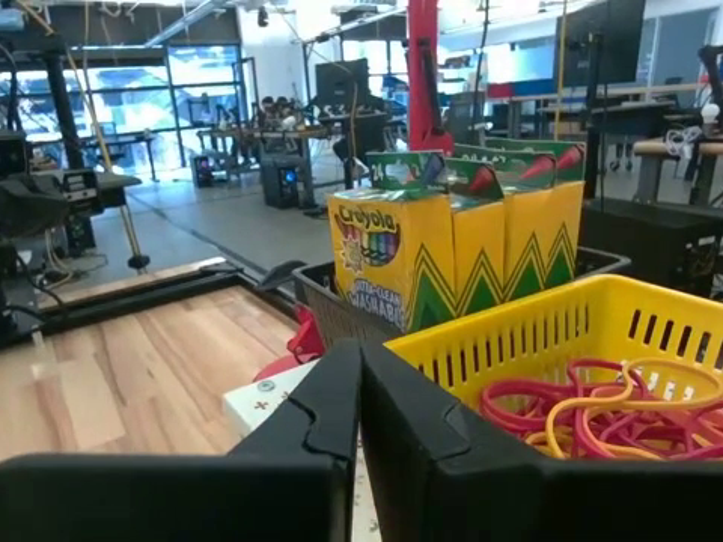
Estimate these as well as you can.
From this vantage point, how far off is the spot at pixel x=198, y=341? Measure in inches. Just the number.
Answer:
23.9
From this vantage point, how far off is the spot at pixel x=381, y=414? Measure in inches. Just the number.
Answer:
3.2
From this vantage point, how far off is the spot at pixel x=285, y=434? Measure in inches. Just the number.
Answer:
2.5
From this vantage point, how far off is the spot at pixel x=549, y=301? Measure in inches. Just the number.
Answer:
9.3
